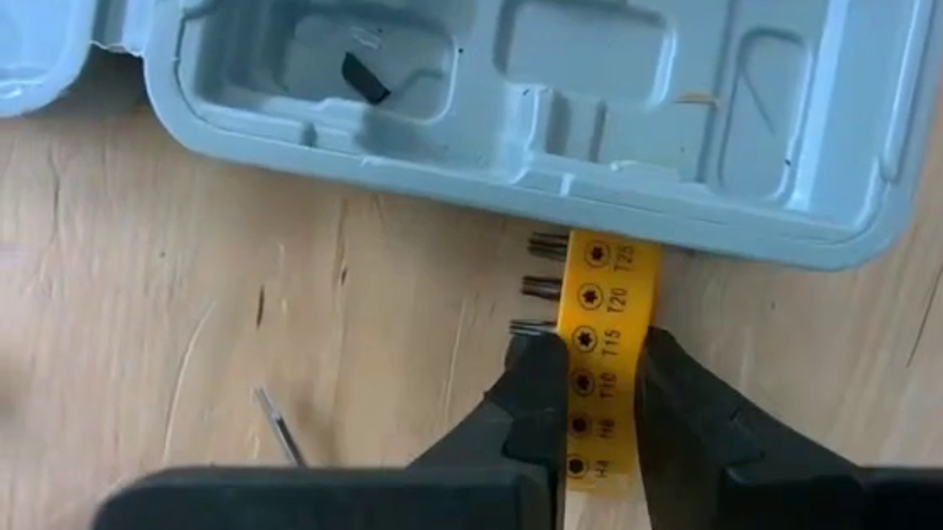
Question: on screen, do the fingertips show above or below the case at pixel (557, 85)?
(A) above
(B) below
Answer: B

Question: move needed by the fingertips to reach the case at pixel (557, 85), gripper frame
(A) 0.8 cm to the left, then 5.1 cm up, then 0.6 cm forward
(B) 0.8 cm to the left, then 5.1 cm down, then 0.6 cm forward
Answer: A

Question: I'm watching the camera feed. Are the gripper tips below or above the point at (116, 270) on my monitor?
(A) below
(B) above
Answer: A

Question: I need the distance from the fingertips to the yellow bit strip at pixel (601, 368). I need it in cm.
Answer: 1.2 cm

